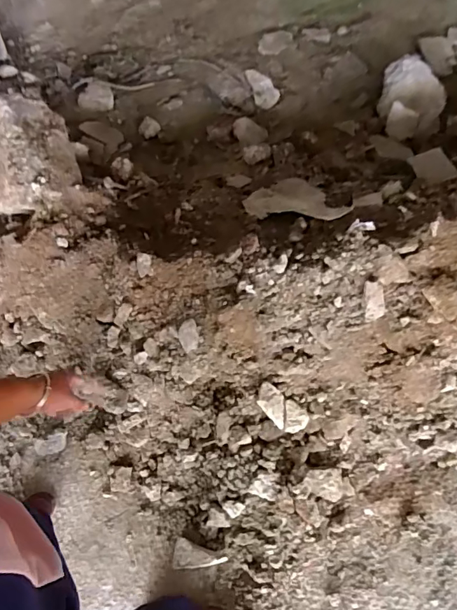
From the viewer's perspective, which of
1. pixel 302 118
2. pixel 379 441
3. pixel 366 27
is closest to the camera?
pixel 379 441

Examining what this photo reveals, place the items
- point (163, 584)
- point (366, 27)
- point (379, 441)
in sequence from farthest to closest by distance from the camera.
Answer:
point (366, 27) > point (379, 441) > point (163, 584)

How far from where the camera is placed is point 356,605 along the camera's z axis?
1.145 m

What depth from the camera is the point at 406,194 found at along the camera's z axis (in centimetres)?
141.7

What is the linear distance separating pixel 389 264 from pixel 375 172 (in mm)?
588

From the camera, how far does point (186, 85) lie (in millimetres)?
1966

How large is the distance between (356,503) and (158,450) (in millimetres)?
567

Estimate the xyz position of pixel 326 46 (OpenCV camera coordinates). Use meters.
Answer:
(0.390, -1.039, 2.127)

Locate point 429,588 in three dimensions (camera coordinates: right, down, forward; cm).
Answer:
(52.5, 75.1, 118.1)

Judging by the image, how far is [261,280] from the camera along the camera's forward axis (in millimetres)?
1245

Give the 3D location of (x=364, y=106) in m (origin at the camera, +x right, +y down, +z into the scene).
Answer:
(0.511, -0.741, 1.970)

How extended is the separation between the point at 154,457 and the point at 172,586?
1.130ft

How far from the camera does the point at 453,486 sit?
1294 mm

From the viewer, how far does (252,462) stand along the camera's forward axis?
1.216 metres

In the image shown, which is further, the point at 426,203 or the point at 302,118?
the point at 302,118

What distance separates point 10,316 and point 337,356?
0.984 meters

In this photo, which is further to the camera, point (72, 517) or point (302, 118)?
point (302, 118)

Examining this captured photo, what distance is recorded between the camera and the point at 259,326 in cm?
125.0

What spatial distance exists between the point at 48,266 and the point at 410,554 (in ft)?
4.256

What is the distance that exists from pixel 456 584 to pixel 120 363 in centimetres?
107.3

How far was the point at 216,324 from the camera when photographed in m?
1.261

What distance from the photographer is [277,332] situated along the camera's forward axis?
1.258 meters
